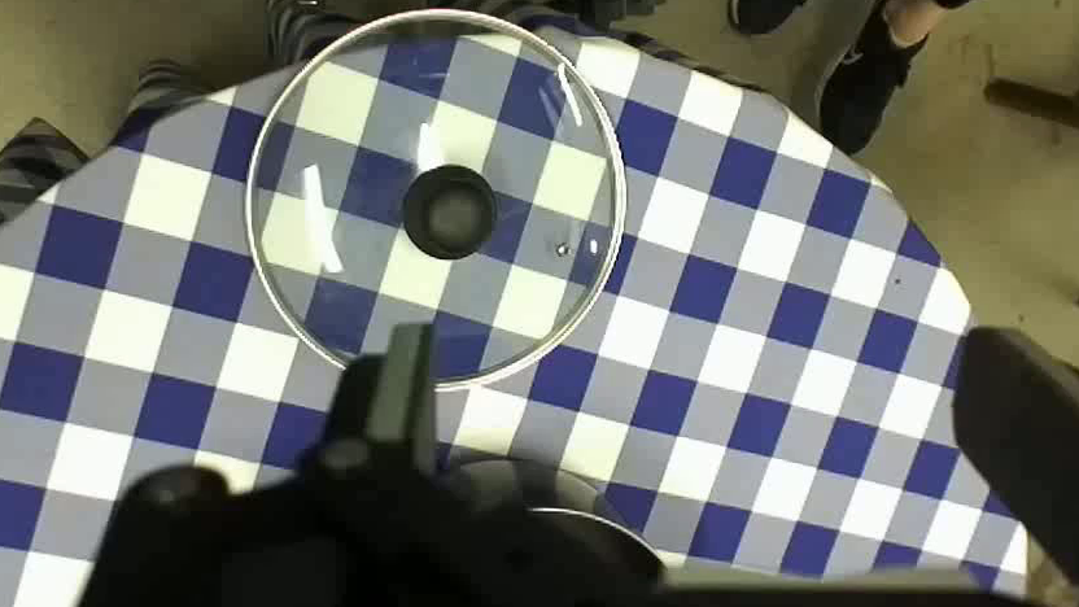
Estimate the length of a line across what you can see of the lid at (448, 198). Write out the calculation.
Real size: about 24.4 cm
Opposite edges: (255, 153), (618, 238)
Size in pixels = sqrt((618 - 255)^2 + (238 - 153)^2) = 373 px
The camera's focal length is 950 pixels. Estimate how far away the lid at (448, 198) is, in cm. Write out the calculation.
Distance = focal length * real size / size in pixels = 950 * 24.4 / 373 = 62.1 cm
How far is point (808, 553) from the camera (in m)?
0.736
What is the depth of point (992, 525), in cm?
77.2
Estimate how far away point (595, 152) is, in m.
0.638
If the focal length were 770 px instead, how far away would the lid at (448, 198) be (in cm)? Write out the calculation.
Distance = focal length * real size / size in pixels = 770 * 24.4 / 373 = 50.4 cm
